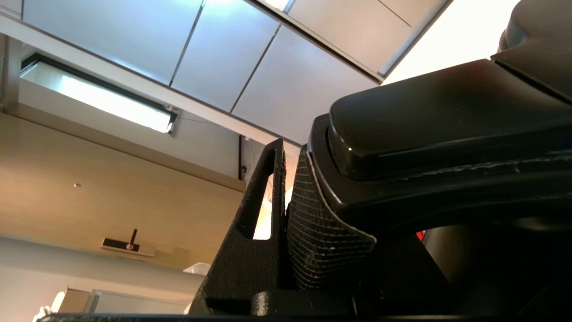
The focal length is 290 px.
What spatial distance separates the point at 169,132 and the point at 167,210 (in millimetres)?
1247

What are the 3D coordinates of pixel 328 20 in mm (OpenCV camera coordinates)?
(225, -795, 1568)

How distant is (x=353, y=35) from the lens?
64.77 inches

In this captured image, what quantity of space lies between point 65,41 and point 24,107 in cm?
169.6

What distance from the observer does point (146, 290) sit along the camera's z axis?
2.066 m

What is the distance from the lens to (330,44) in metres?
1.664

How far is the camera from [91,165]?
8.102 ft

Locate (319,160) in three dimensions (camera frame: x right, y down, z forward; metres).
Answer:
(0.008, -0.001, 0.068)

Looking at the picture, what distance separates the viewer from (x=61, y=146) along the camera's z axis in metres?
2.439

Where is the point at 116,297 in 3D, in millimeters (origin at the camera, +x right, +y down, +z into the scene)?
(-1091, 837, 1829)

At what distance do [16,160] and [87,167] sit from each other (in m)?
0.450

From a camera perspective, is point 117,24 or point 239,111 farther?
point 239,111

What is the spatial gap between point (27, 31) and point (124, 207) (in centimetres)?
146.1

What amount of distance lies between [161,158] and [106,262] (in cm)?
119.6

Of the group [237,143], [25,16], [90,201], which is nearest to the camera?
[25,16]

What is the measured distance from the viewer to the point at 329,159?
6.8cm

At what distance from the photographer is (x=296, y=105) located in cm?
183.1

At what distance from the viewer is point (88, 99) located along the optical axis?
3194 millimetres

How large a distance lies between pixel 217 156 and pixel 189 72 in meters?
2.178

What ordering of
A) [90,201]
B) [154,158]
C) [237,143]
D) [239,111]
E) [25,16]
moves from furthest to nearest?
[237,143] → [154,158] → [90,201] → [239,111] → [25,16]

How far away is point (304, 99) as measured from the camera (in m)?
1.810

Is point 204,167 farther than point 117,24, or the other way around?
point 204,167

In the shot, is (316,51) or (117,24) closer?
(117,24)
